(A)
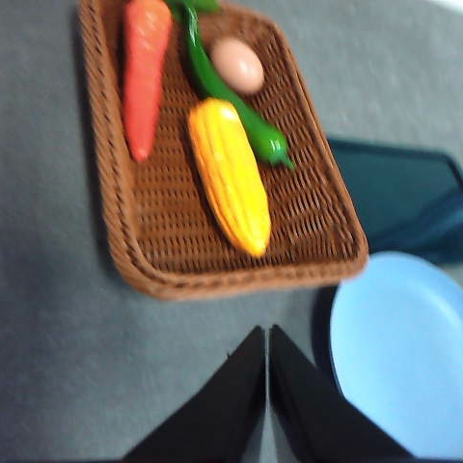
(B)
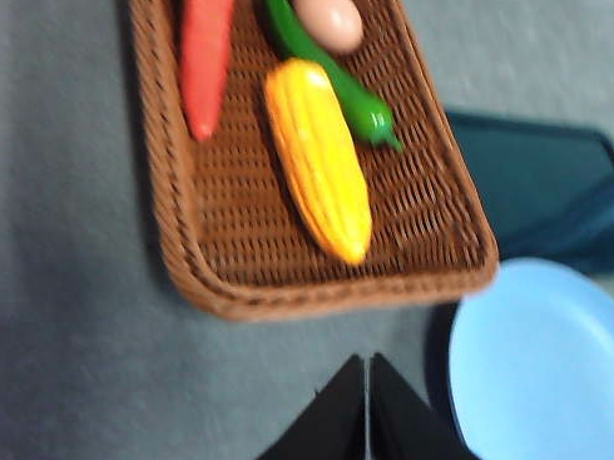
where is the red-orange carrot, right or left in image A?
left
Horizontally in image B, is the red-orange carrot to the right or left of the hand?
left
